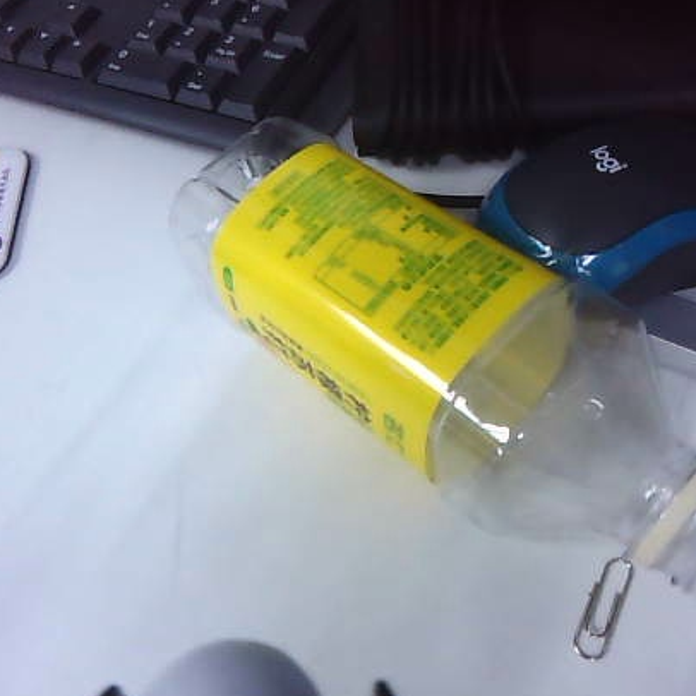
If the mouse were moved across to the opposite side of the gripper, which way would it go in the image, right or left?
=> left
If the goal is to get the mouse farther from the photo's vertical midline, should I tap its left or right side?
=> left
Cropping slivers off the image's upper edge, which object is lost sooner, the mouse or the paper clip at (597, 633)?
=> the mouse
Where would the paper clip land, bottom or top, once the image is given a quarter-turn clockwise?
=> bottom
